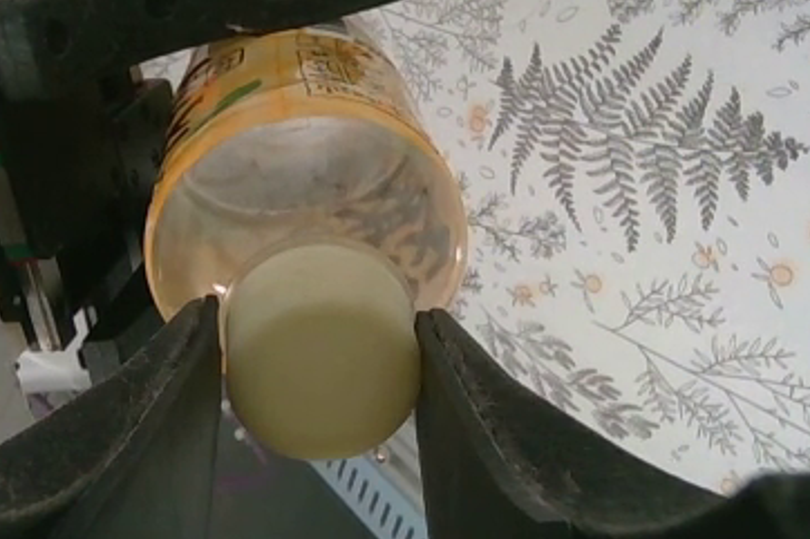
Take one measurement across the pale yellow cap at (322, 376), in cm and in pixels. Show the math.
Real size ≈ 3.5 cm
Edge pixels: (311, 246), (330, 459)
Apparent size = √((330 - 311)² + (459 - 246)²) = 214 px
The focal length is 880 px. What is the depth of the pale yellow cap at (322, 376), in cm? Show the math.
Depth = focal length · real size / apparent size = 880 · 3.5 / 214 = 14.4 cm
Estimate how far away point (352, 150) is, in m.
0.164
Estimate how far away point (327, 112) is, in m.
0.161
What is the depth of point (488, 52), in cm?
46.7
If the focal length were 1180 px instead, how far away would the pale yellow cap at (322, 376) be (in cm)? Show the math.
Depth = focal length · real size / apparent size = 1180 · 3.5 / 214 = 19.3 cm
